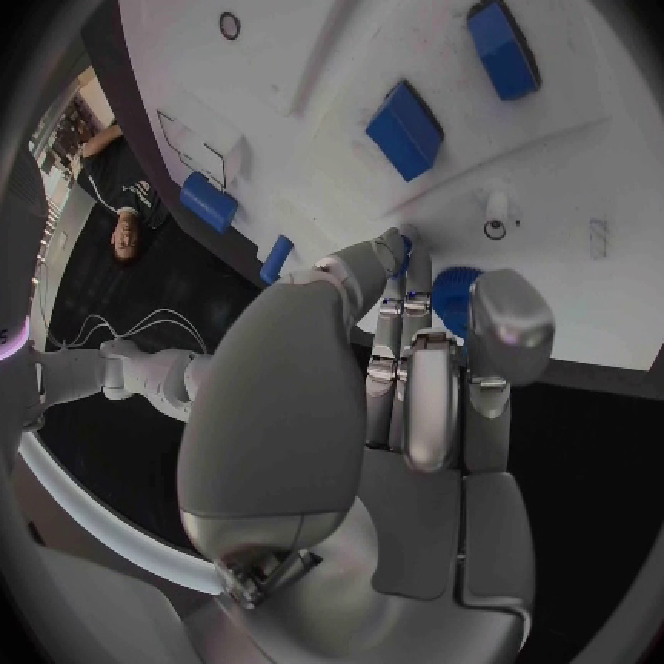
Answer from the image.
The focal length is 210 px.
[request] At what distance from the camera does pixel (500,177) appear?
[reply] ~5.7 centimeters
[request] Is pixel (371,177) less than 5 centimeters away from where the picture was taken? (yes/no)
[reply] No
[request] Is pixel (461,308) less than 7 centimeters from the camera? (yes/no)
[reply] No
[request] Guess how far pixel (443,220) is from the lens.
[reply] ~9.3 centimeters
